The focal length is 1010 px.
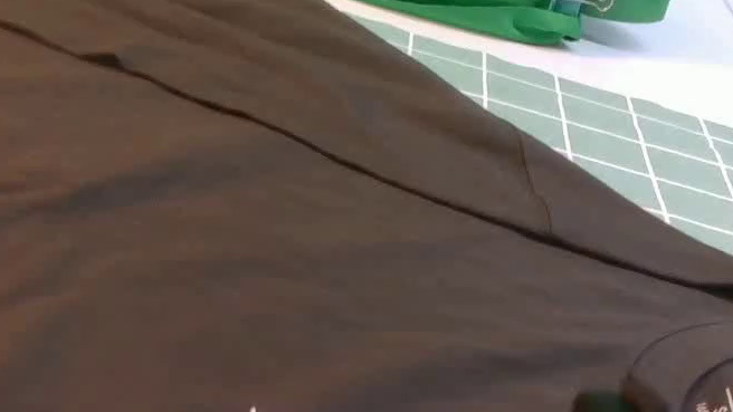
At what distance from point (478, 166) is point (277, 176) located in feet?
0.347

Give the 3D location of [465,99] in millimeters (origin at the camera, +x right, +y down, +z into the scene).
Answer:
(52, -56, 534)

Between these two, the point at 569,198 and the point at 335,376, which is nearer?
the point at 335,376

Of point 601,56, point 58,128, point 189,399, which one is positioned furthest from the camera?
point 601,56

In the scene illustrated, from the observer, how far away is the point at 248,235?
0.397 meters

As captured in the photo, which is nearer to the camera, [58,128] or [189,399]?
[189,399]

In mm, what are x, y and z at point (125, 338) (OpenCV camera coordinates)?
(-80, 44, 336)

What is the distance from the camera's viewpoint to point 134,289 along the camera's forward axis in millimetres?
357

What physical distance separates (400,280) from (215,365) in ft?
0.308

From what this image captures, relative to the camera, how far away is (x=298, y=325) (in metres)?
0.363

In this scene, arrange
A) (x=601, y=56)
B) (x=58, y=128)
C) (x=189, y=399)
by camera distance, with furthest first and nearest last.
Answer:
(x=601, y=56) → (x=58, y=128) → (x=189, y=399)

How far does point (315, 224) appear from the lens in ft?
1.357

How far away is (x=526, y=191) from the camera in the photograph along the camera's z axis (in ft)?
1.578

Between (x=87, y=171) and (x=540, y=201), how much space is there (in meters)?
0.206

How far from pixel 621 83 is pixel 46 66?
345 mm

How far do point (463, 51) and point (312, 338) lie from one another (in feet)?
0.924

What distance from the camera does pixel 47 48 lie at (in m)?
0.469

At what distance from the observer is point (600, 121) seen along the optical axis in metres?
0.570

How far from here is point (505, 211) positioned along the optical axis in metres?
0.460

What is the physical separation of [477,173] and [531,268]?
6.7 cm

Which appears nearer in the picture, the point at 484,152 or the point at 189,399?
the point at 189,399

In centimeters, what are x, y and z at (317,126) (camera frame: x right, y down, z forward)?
(-2.3, -3.7, 47.6)

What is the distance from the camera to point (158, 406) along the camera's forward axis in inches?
12.40
